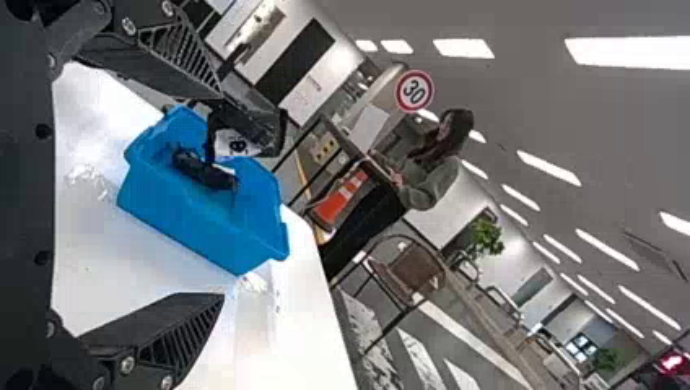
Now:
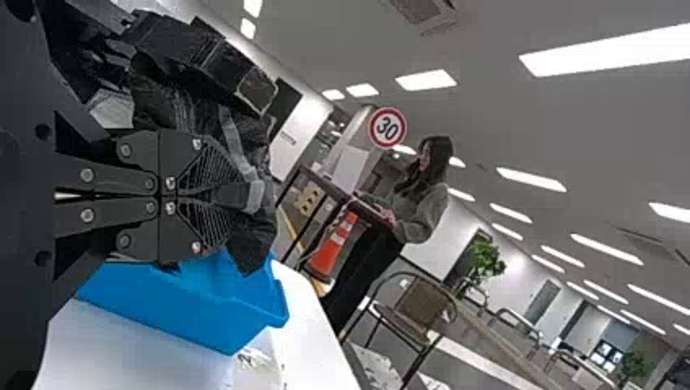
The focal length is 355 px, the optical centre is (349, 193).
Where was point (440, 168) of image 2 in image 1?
[457, 141]
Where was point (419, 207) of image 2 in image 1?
[428, 175]
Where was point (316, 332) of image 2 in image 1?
[309, 271]
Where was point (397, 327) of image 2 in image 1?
[386, 284]
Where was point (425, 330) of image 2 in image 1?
[411, 292]
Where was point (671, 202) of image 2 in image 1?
[679, 215]
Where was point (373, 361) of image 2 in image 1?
[358, 310]
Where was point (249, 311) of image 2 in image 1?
[256, 243]
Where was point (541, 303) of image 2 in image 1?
[530, 288]
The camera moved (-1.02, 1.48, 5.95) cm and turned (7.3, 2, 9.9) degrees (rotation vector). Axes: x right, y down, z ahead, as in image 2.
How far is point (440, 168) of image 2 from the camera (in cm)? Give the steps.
In image 1: (457, 141)
Lens distortion: small
Corrected for the turn = (457, 141) rotated by (-7.3, -2, -9.9) degrees = (436, 170)
Parallax in x = 436 − 440 = -4 px, too small to triangulate
Depth by eye ≈ 213.7 cm
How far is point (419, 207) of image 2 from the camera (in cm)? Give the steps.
In image 1: (428, 175)
Lens distortion: small
Corrected for the turn = (428, 175) rotated by (-7.3, -2, -9.9) degrees = (415, 208)
Parallax in x = 415 − 419 = -4 px, too small to triangulate
Depth by eye ≈ 199.7 cm
